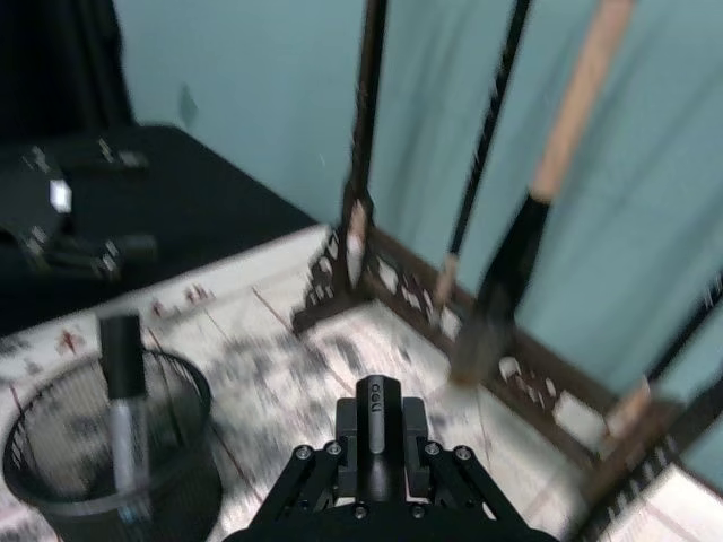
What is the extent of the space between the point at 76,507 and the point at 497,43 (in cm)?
37.5

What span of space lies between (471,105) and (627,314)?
20.1 cm

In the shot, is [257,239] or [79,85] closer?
[257,239]

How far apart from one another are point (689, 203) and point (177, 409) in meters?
0.338

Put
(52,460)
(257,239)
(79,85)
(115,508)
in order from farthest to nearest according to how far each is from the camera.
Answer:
(79,85), (257,239), (52,460), (115,508)

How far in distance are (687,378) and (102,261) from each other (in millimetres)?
403

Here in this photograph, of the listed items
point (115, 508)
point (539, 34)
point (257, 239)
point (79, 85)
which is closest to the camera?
point (115, 508)

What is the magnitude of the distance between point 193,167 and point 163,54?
22.8cm

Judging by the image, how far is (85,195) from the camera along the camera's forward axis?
552 millimetres

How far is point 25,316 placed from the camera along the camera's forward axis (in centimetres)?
38.0

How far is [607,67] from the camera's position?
0.567 ft

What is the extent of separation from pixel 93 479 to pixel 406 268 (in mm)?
245

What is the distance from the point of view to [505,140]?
349 millimetres

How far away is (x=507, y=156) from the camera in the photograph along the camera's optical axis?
13.87 inches

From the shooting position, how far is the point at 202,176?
62.0 centimetres

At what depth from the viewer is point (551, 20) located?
0.973 feet

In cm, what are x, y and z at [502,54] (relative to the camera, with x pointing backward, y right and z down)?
(-19.8, 6.4, -9.7)

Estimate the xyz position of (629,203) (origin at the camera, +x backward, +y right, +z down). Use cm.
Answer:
(-29.9, 18.3, -4.6)

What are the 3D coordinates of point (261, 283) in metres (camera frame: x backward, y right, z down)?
(-0.445, -0.097, 0.013)

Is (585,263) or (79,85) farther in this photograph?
(79,85)

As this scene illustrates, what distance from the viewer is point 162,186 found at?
0.586 metres

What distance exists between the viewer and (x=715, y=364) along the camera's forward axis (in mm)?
293

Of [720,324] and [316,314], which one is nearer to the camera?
[720,324]
